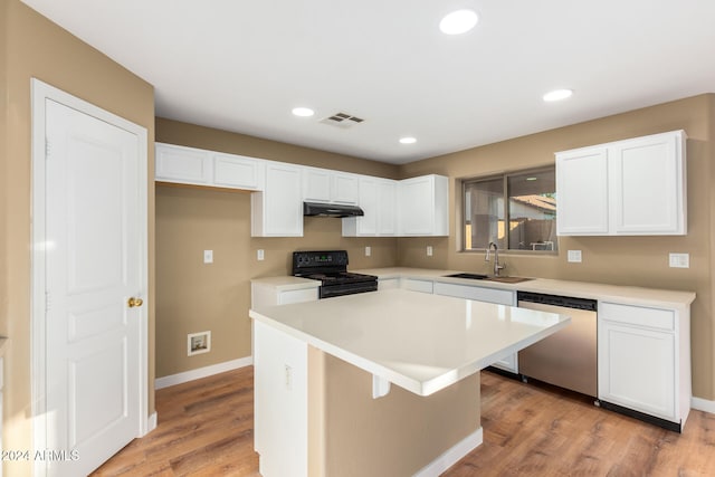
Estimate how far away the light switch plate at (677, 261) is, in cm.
271.9
